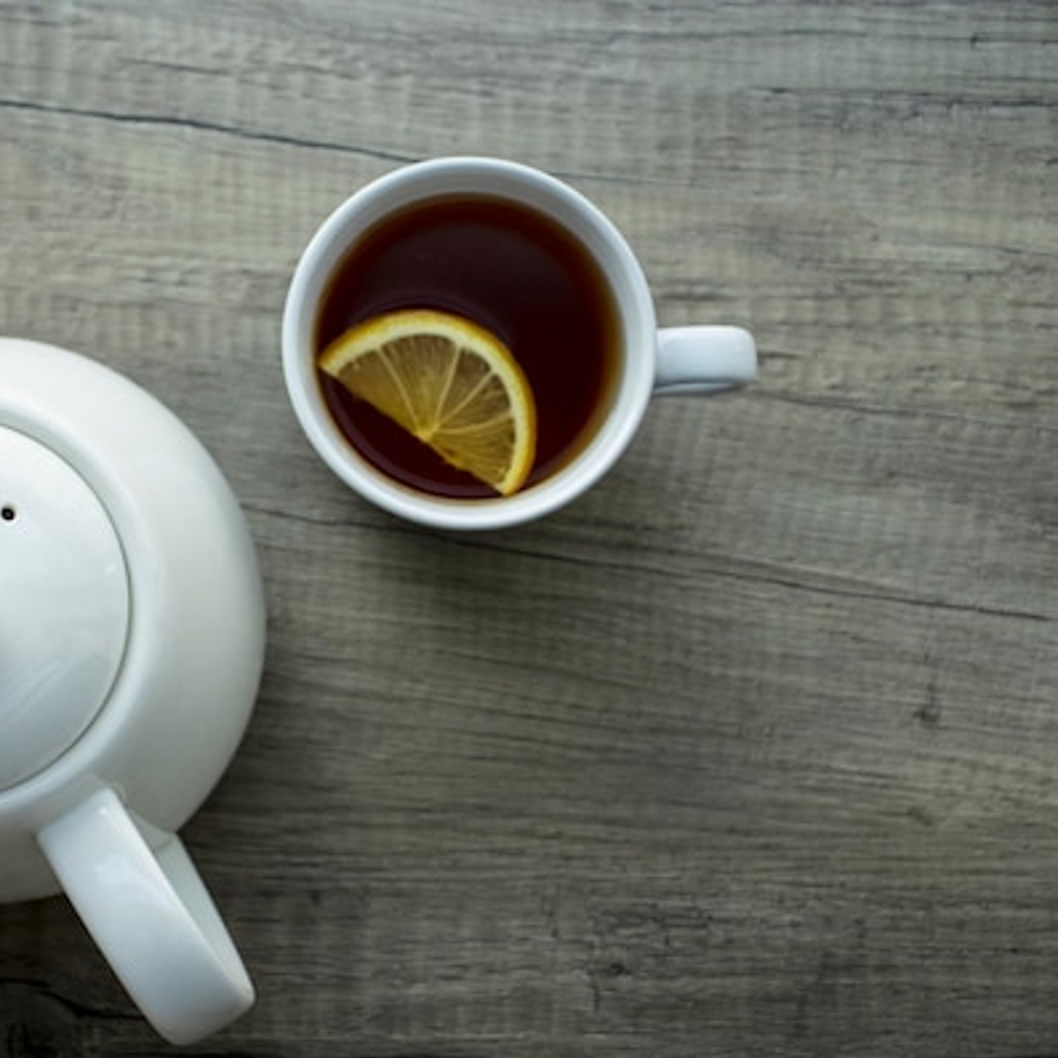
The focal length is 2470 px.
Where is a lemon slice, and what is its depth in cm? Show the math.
Pixel: (443, 390)
Endpoints: (350, 329), (534, 451)
Span in the image = √((534 - 350)² + (451 - 329)²) = 221 px
True span ≈ 5.7 cm
Depth = focal length × true span / span in the image = 2470 × 5.7 / 221 = 63.7 cm
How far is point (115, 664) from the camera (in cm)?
55.4
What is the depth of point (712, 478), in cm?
69.1
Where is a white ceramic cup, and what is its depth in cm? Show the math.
Pixel: (635, 329)
Endpoints: (289, 307), (752, 377)
Span in the image = √((752 - 289)² + (377 - 307)²) = 468 px
True span ≈ 11.8 cm
Depth = focal length × true span / span in the image = 2470 × 11.8 / 468 = 62.3 cm
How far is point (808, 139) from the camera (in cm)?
69.4
